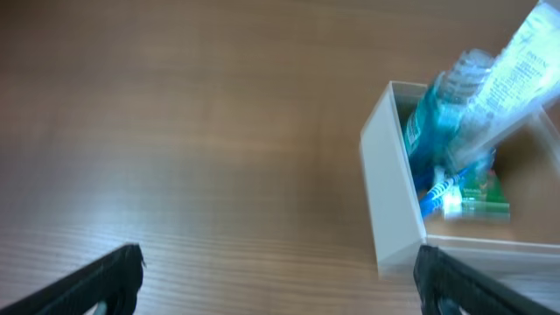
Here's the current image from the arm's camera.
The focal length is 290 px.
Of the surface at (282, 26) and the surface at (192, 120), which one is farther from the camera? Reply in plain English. The farther one is the surface at (282, 26).
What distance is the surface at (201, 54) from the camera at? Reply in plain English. Depth: 466 millimetres.
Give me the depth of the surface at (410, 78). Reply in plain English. 488 millimetres from the camera.
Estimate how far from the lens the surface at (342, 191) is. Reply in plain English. It's roughly 361 millimetres from the lens.
